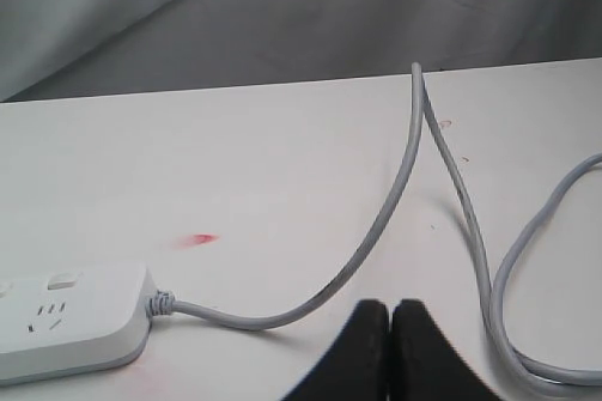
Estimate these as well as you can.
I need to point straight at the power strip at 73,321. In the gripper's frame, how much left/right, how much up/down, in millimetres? 175 left; 105 down
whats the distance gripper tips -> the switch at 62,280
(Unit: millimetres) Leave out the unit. 319
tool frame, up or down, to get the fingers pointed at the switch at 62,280 down
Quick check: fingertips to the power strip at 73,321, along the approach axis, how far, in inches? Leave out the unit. 7.7
